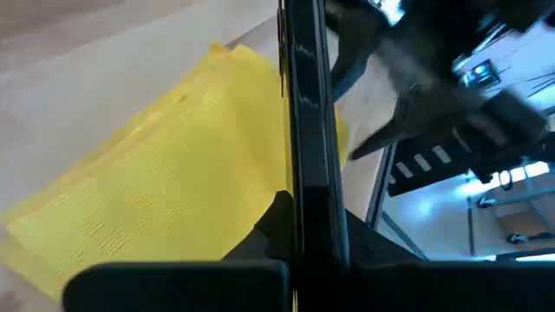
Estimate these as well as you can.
Seen from the camera, of the point at (416, 145) and the point at (110, 100) the further one is the point at (416, 145).
Ranking the point at (459, 224) and the point at (116, 23) by depth, the farther comes out as the point at (459, 224).
In this photo, of the point at (541, 295) and the point at (148, 96), the one closer to the camera is the point at (541, 295).
Measured from the camera, the point at (329, 142) is 6.3 cm away.
The point at (148, 96) and the point at (541, 295) sit about 22.3 cm from each other.
The distance from the point at (116, 23) to the point at (329, 142) is 22.7 cm.
